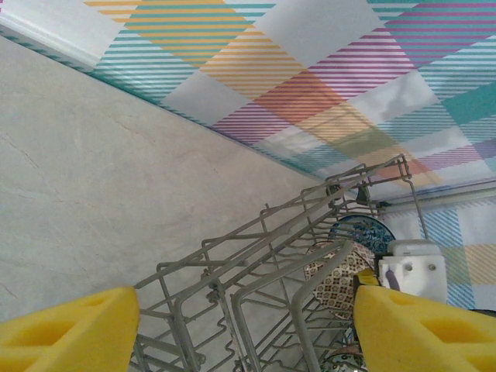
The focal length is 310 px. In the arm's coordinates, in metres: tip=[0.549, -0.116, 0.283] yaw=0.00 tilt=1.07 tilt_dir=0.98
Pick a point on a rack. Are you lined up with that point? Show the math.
Rack: at (233, 306)
Going straight down, the gripper lands at: (37, 303)
Gap right in the image ≈ 0.040 m
Gap up in the image ≈ -0.002 m
Image right, in the arm's axes = (cos(yaw), sin(yaw)) = (cos(0.00), sin(0.00)) = (1.000, 0.000)
Image up, in the arm's axes = (-sin(yaw), cos(yaw)) = (0.000, 1.000)
Move = gap right × image right + gap up × image up = 0.040 × (1.000, 0.000) + (-0.002) × (0.000, 1.000) = (0.040, -0.002) m
New position = tip + move = (0.549, -0.116) + (0.040, -0.002) = (0.589, -0.118) m
Distance to move = √(0.040² + (-0.002)²) = 0.040 m
Lined up (within 0.02 m)? 0.040 ≥ 0.02, so no
